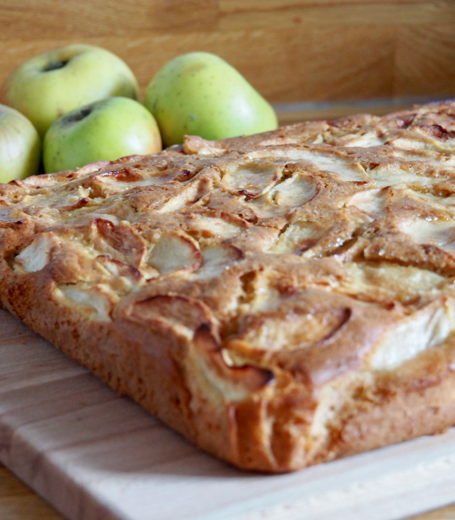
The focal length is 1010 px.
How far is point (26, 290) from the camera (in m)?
0.425
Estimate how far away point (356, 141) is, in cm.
52.5
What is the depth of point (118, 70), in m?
0.652
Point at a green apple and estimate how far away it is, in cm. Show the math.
Position in the image: (206, 100)
Endpoints: (147, 88), (276, 114)
Size in the image = √((276 − 147)² + (114 − 88)²) = 132 px
Actual size ≈ 8.1 cm
Depth = focal length × actual size ÷ size in the image = 1010 × 8.1 ÷ 132 = 62.0 cm
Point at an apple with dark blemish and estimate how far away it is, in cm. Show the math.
Position in the image: (99, 134)
Endpoints: (43, 148), (155, 120)
Size in the image = √((155 − 43)² + (148 − 120)²) = 115 px
Actual size ≈ 6.6 cm
Depth = focal length × actual size ÷ size in the image = 1010 × 6.6 ÷ 115 = 58.0 cm
